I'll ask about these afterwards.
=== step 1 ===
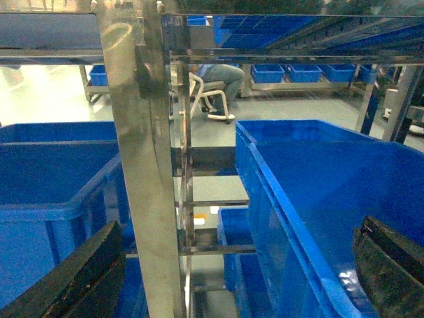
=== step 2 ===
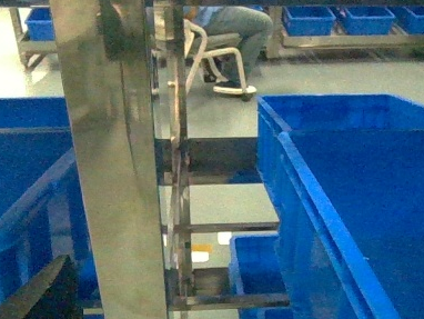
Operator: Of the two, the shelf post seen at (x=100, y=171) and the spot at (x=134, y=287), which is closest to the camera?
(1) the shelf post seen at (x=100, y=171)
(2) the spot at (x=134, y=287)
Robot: (1) the shelf post seen at (x=100, y=171)
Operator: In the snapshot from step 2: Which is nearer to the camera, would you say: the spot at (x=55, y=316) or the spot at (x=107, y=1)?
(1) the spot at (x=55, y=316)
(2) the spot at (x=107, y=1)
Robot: (1) the spot at (x=55, y=316)
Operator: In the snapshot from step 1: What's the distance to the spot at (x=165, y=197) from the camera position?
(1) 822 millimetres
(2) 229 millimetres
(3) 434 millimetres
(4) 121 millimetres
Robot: (2) 229 millimetres
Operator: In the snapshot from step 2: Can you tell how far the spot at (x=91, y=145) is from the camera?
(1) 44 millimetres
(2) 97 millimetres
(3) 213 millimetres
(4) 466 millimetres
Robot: (3) 213 millimetres
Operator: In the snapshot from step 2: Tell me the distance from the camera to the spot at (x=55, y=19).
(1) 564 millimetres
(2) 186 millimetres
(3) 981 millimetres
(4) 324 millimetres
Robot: (2) 186 millimetres
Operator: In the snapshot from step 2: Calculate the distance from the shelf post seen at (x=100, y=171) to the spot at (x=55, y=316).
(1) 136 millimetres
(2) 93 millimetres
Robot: (1) 136 millimetres
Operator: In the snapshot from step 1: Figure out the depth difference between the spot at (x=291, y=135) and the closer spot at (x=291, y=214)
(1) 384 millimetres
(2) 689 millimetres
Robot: (2) 689 millimetres
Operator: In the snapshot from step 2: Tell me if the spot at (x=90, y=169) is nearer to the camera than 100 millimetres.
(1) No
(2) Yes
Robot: (1) No
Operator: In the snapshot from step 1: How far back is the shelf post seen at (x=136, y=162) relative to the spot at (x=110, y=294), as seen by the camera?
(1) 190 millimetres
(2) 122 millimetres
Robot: (2) 122 millimetres
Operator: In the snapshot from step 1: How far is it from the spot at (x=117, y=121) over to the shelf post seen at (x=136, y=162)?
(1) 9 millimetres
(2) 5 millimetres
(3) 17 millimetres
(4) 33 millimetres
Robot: (4) 33 millimetres
